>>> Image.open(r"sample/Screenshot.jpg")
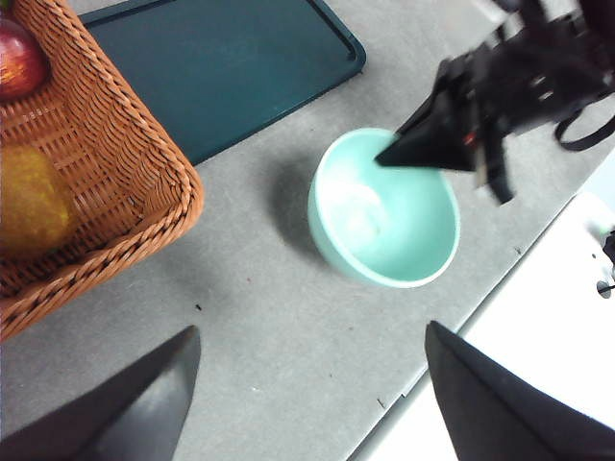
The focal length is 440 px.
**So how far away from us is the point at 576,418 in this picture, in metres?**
0.08

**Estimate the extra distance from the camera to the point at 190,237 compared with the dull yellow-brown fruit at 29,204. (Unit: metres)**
0.08

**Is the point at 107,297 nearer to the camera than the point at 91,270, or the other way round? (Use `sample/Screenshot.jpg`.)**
point at 91,270

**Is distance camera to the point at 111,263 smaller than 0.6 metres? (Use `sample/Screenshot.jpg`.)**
yes

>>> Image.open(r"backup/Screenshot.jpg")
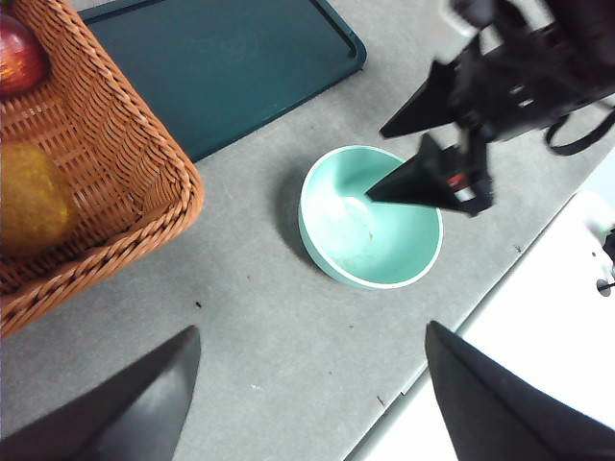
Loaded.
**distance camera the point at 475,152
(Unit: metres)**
0.29

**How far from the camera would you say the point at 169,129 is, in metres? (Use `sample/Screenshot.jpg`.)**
0.36

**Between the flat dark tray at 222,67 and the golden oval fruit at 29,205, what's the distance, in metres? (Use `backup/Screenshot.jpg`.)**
0.21

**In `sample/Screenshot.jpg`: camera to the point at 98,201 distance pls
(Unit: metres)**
0.32

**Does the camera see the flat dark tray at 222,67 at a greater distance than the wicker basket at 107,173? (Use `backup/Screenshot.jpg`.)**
yes

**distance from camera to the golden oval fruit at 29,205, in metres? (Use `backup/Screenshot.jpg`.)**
0.26

